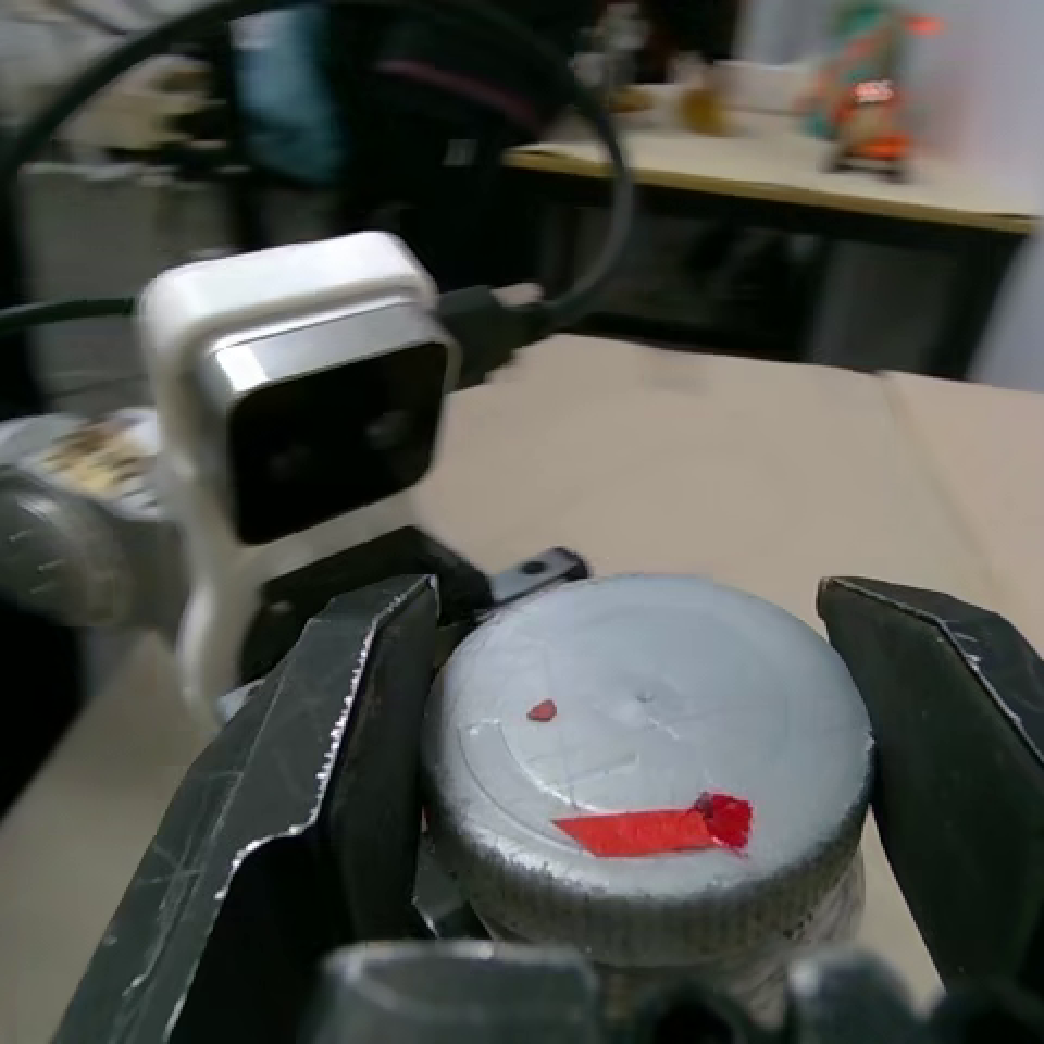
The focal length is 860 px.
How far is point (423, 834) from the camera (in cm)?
8.7
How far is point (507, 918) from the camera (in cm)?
7.5
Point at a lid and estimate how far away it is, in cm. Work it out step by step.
Location: (688, 686)
Edges: (425, 771), (868, 771)
Apparent span = 868 - 425 = 443 px
True span ≈ 4.2 cm
Distance = focal length * true span / apparent span = 860 * 4.2 / 443 = 8.2 cm
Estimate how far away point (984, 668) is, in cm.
7.2
